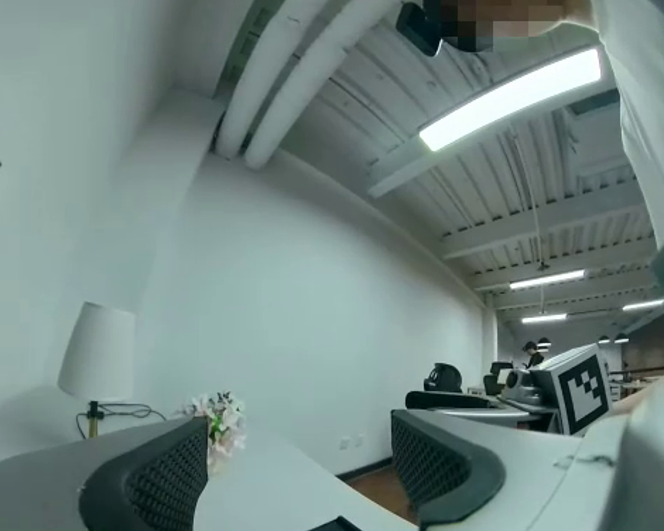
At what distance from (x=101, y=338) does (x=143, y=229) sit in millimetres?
765

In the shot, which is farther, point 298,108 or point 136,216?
point 298,108

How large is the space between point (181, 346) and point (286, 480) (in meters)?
0.858

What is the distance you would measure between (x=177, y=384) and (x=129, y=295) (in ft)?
1.740

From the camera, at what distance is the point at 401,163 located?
1.778 meters

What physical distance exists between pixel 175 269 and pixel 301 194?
109.5cm

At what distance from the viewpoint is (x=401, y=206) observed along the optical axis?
2.540 metres

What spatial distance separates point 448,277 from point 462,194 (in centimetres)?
134.1

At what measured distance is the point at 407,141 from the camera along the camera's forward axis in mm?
1766

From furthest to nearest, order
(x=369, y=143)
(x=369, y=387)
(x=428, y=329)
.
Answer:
(x=428, y=329)
(x=369, y=143)
(x=369, y=387)

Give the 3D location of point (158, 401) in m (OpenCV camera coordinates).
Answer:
(-0.859, 0.668, 0.708)

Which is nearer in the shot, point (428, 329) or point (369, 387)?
point (369, 387)

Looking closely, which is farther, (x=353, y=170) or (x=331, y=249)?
(x=353, y=170)

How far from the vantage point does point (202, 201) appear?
1.163 m

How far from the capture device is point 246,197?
4.487 ft

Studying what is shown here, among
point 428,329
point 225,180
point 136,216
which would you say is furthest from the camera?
point 428,329

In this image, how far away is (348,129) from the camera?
5.709 ft

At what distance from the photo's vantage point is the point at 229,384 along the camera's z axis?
0.982 meters

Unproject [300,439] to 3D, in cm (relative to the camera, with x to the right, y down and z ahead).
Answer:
(-18.0, 119.6, 115.5)

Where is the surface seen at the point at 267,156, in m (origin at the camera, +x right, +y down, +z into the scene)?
(-0.421, -0.780, 1.399)

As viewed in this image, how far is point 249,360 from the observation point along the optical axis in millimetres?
1096

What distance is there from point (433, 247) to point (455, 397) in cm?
300.9

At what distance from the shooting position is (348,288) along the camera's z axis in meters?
1.750
